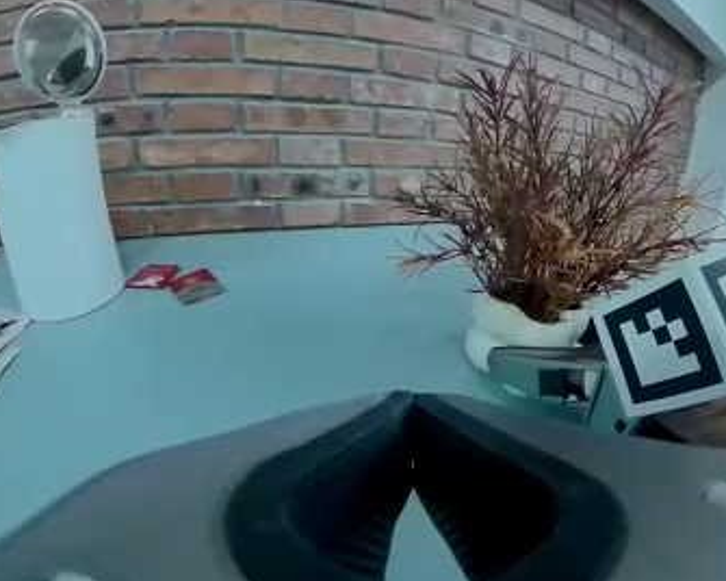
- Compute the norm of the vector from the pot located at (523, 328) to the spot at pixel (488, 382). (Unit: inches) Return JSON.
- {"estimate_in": 2.7}
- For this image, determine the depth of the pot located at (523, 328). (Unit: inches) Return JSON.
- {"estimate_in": 9.6}
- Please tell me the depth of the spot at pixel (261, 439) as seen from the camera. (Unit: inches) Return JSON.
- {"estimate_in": 3.2}
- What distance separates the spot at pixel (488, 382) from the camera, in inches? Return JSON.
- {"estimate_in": 11.2}
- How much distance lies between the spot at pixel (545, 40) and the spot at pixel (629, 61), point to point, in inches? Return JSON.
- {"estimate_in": 14.7}
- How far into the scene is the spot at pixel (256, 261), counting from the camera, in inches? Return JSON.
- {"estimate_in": 18.9}
